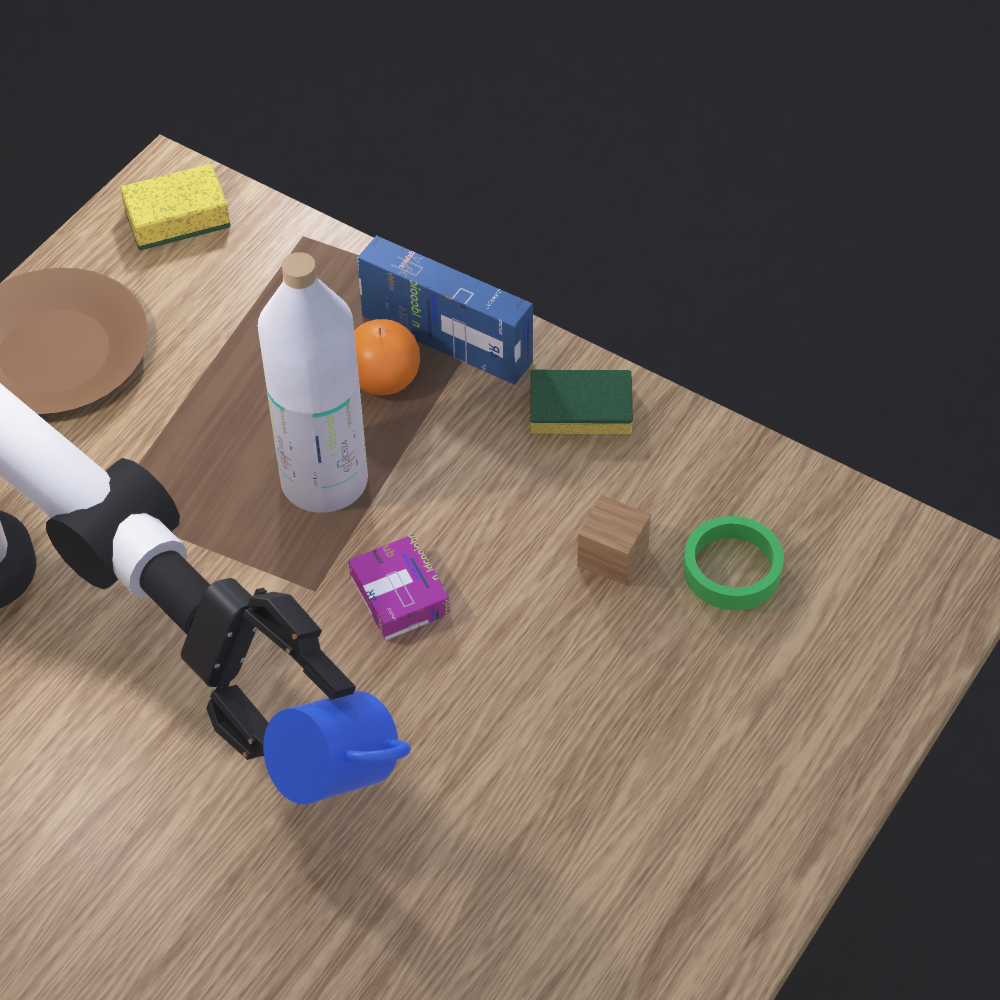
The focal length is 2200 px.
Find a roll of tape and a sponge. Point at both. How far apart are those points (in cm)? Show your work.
Roll of tape: at (741, 532), depth ≈ 215.6 cm
Sponge: at (581, 402), depth ≈ 224.1 cm
Gap in the image plane ≈ 20.2 cm
Depth gap = 224.1 - 215.6 = 8.5 cm
Straight-line distance = √(gap in the image plane² + depth gap²) = √(20.2² + 8.5²) = 21.9 cm
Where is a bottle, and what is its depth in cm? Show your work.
Pixel: (313, 390)
Edges: (267, 387), (358, 376)
Size in pixels = √((358 - 267)² + (387 - 376)²) = 92 px
Real size ≈ 8.6 cm
Distance = focal length · real size / size in pixels = 2200 · 8.6 / 92 = 205.7 cm
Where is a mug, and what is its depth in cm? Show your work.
Pixel: (331, 747)
Edges: (266, 766), (395, 726)
Size in pixels = √((395 - 266)² + (766 - 726)²) = 135 px
Real size ≈ 11.1 cm
Distance = focal length · real size / size in pixels = 2200 · 11.1 / 135 = 180.9 cm
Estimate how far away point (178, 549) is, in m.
1.95
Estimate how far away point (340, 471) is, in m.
2.15
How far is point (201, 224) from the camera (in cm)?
240.9
